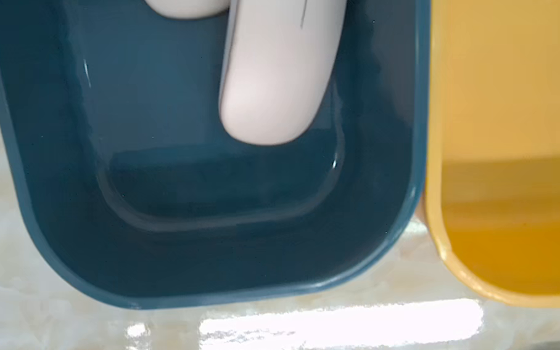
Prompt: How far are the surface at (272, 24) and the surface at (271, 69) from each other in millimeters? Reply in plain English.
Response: Straight-line distance, the surface at (272, 24) to the surface at (271, 69): 18 mm.

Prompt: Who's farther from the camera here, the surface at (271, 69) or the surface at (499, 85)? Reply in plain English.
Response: Of the pair the surface at (271, 69) and the surface at (499, 85), the one farther out is the surface at (499, 85).

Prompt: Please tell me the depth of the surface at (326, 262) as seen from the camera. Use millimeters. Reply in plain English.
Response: The distance between the lens and the surface at (326, 262) is 186 mm.

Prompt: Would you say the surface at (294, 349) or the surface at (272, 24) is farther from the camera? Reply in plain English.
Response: Of the two, the surface at (294, 349) and the surface at (272, 24), the farther is the surface at (294, 349).

